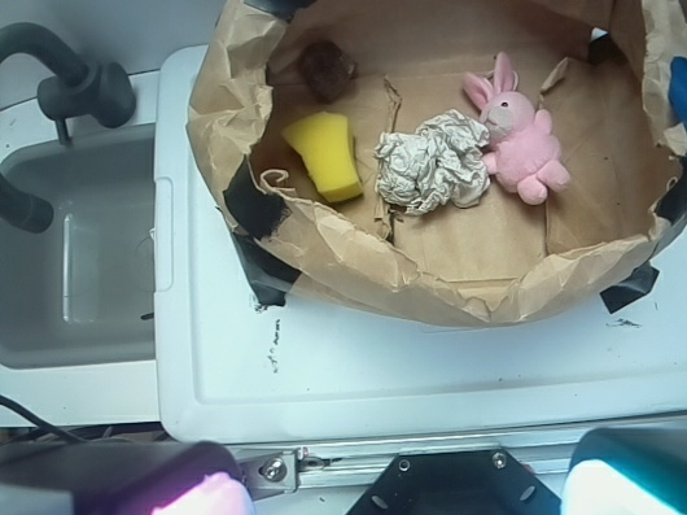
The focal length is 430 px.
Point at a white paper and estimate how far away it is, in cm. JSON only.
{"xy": [430, 158], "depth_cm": 25.0}
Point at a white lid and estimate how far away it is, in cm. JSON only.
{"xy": [454, 376], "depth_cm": 27.8}
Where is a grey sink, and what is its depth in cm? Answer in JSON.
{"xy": [71, 248], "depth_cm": 32.9}
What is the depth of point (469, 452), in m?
0.26
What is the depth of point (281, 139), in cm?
29.1
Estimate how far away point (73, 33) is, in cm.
27.5
